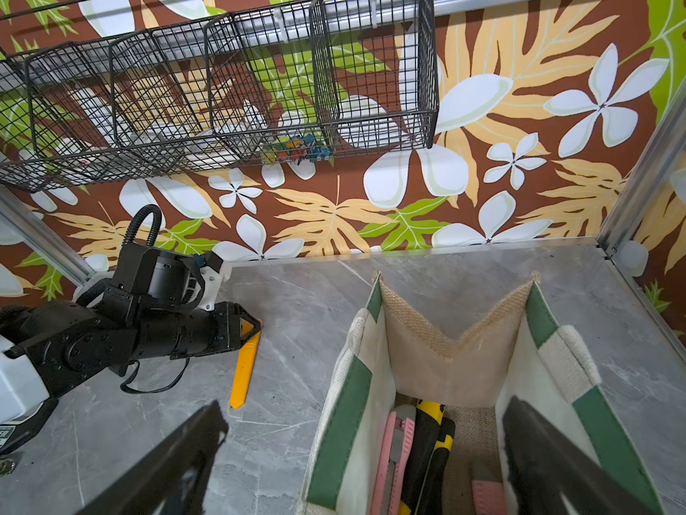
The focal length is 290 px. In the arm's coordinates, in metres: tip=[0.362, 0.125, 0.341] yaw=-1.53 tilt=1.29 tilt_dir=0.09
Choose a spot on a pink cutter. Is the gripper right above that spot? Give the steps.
Pink cutter: pixel (391, 455)
Spot straight below the gripper: below the picture
Error right in the picture ≈ -0.004 m
Error up in the picture ≈ 0.060 m
Picture right, in the arm's axes = (cos(yaw), sin(yaw)) = (cos(-1.53), sin(-1.53)) = (0.041, -0.999)
Picture up, in the arm's axes = (-sin(yaw), cos(yaw)) = (0.999, 0.041)
Move = error right * picture right + error up * picture up = -0.004 * (0.041, -0.999) + 0.060 * (0.999, 0.041) = (0.060, 0.006) m
Target = tip + move = (0.362, 0.125) + (0.060, 0.006) = (0.422, 0.131) m
Length of the move = sqrt(0.060^2 + 0.006^2) = 0.060 m
Lined up (within 0.02 m)? 0.060 >= 0.02, so no
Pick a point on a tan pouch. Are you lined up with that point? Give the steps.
Tan pouch: pixel (449, 365)
Spot straight below the gripper: below the picture
Error right in the picture ≈ 0.058 m
Error up in the picture ≈ 0.085 m
Picture right, in the arm's axes = (cos(yaw), sin(yaw)) = (cos(-1.53), sin(-1.53)) = (0.041, -0.999)
Picture up, in the arm's axes = (-sin(yaw), cos(yaw)) = (0.999, 0.041)
Move = error right * picture right + error up * picture up = 0.058 * (0.041, -0.999) + 0.085 * (0.999, 0.041) = (0.087, -0.054) m
Target = tip + move = (0.362, 0.125) + (0.087, -0.054) = (0.449, 0.071) m
Length of the move = sqrt(0.087^2 + (-0.054)^2) = 0.102 m
Lined up (within 0.02 m)? 0.102 >= 0.02, so no
